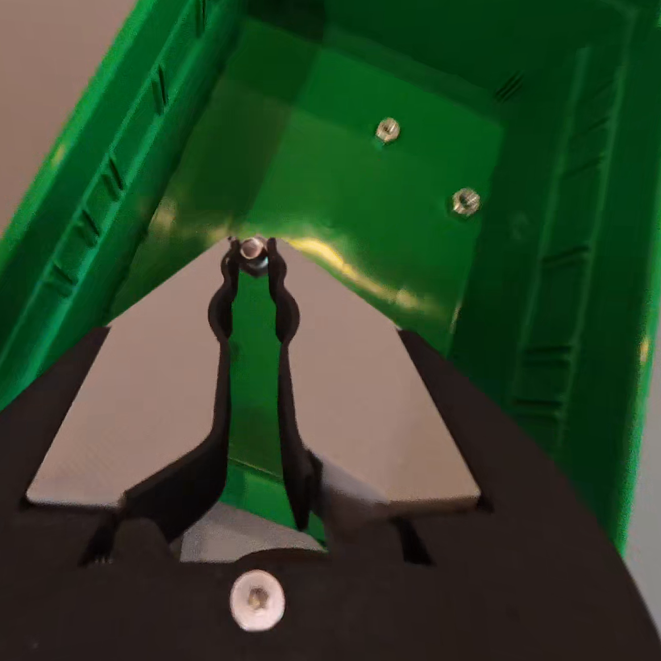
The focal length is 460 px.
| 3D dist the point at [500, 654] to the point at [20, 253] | 0.146 m. |
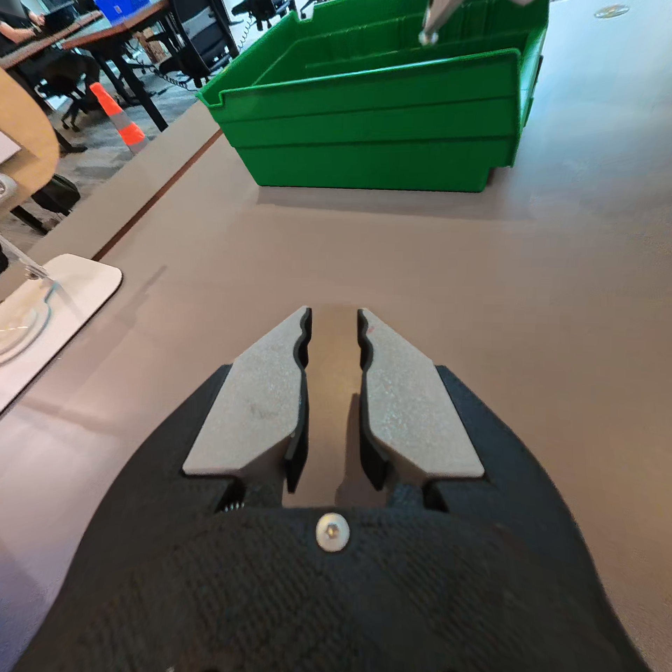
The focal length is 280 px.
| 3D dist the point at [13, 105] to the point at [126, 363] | 0.217 m. |
